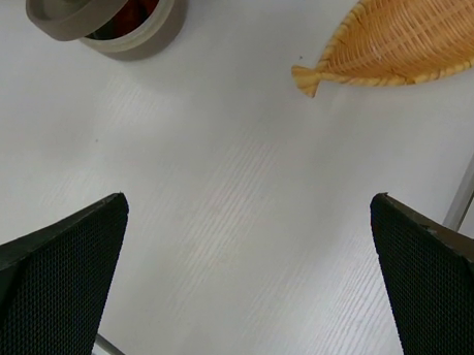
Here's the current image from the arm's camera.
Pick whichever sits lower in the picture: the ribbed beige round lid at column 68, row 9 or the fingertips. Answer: the fingertips
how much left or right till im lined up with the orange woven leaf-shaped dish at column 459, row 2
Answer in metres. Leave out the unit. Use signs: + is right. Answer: 0.183
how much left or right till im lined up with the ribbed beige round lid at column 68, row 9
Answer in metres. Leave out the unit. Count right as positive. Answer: -0.140
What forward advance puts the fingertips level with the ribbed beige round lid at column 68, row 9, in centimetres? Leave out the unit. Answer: 20.2
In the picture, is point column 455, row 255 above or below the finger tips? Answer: below
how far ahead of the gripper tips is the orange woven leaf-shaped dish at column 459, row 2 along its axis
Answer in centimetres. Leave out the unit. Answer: 24.3
